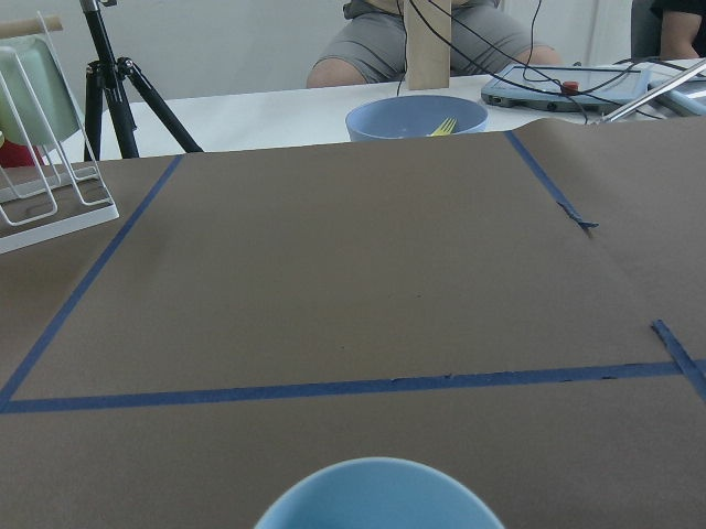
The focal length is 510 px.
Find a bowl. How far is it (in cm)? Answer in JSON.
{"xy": [405, 116], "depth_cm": 78.4}
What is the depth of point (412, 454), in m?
0.256
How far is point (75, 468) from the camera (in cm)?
26.4
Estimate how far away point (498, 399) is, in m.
0.281
